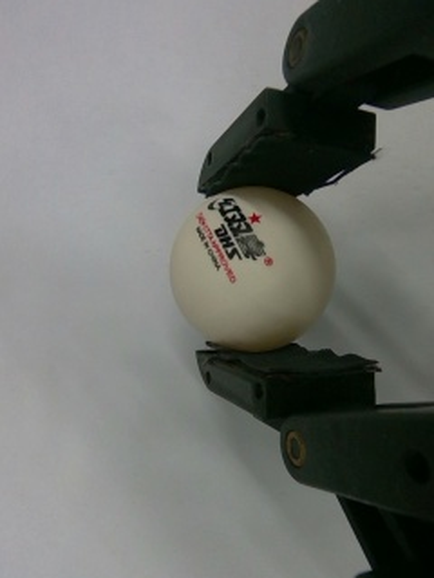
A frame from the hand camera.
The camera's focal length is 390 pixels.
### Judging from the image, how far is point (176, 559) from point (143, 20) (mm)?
around 199 mm

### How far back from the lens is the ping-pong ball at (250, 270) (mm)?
around 70 mm

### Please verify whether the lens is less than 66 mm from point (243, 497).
nope

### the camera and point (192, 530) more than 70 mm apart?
yep

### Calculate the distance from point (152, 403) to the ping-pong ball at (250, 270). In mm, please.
around 88 mm

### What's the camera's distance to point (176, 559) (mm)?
around 134 mm

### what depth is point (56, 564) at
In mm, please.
around 139 mm

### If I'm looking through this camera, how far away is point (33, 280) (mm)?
around 149 mm

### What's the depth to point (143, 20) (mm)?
around 153 mm

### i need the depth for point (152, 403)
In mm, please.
around 140 mm

